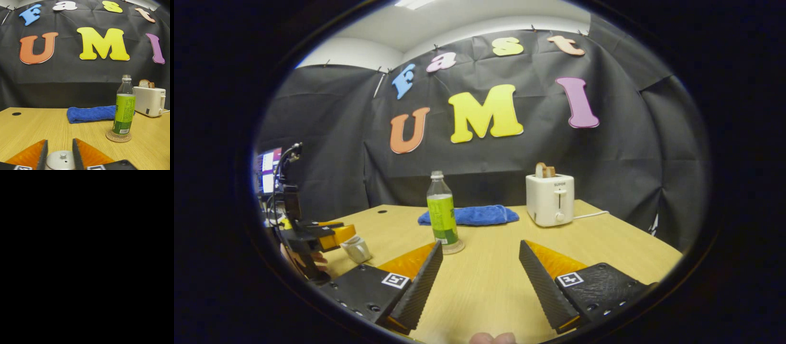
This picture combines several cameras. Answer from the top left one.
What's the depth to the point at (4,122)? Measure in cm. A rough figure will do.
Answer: 31 centimeters
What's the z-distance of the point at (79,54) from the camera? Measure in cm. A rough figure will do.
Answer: 64 centimeters
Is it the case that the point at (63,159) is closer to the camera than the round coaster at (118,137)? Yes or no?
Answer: Yes
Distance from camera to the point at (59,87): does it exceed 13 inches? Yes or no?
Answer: Yes
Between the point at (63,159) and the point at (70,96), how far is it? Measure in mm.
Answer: 538 millimeters
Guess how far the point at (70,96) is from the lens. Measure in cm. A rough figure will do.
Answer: 62 centimeters
